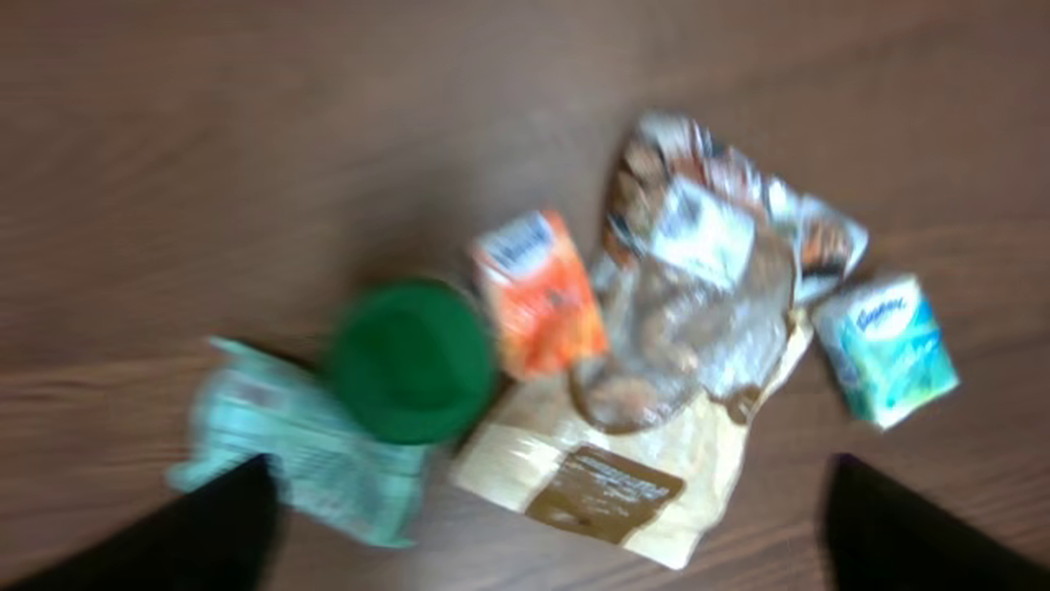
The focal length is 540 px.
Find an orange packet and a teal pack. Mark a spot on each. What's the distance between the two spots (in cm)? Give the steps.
Orange packet: at (534, 281), depth: about 26.1 cm
Teal pack: at (876, 322), depth: about 28.6 cm
Offset across the image: about 18.7 cm
Depth offset = 28.6 - 26.1 = 2.5 cm
Distance = sqrt(offset across the image^2 + depth offset^2) = sqrt(18.7^2 + 2.5^2) = 18.9 cm
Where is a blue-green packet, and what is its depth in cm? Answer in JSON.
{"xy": [264, 411], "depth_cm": 26.3}
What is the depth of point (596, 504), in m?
0.294
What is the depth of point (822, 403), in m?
0.321
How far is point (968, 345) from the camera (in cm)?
32.6
